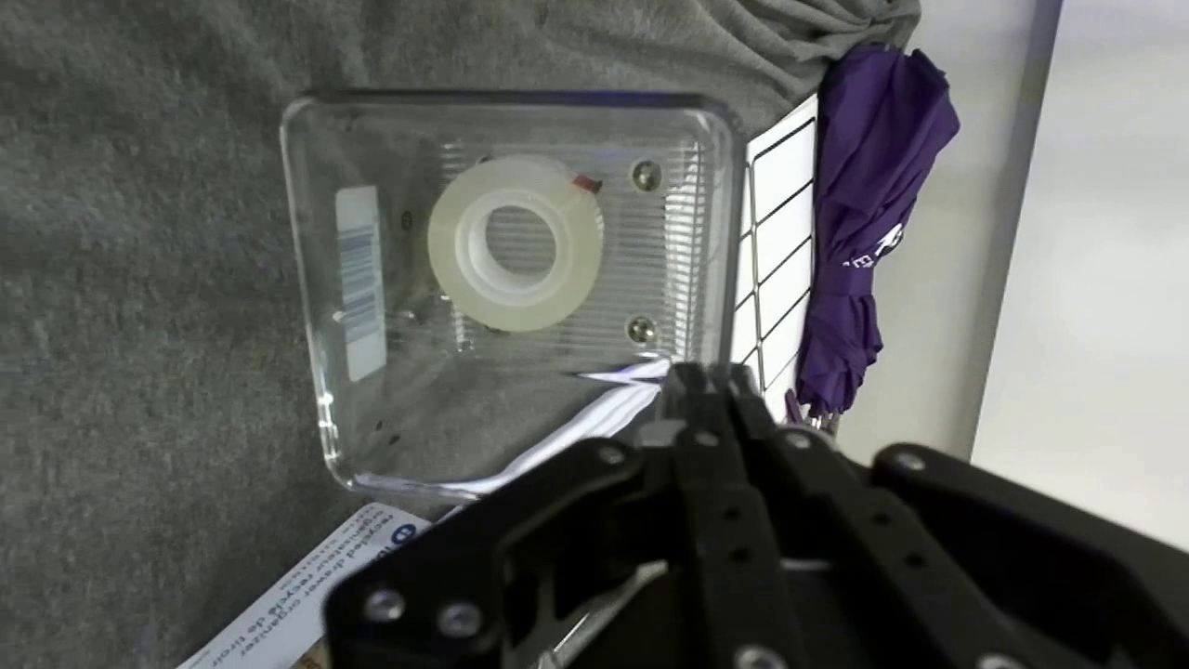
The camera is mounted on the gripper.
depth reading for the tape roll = 0.237 m.
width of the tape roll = 0.061 m.
